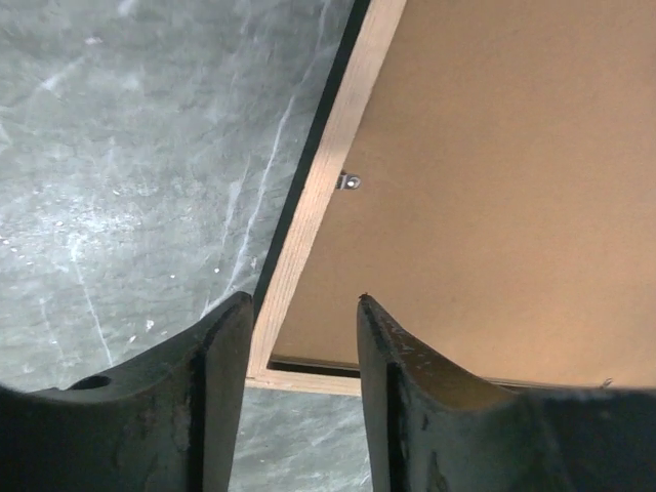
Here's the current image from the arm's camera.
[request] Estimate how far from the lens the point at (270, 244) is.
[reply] around 242mm
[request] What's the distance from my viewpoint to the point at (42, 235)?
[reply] around 206mm
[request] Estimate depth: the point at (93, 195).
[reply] around 204mm
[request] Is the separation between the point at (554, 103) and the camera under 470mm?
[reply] yes
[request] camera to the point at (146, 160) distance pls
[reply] around 204mm
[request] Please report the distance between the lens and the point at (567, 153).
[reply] around 269mm
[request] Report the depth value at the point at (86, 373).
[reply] around 246mm
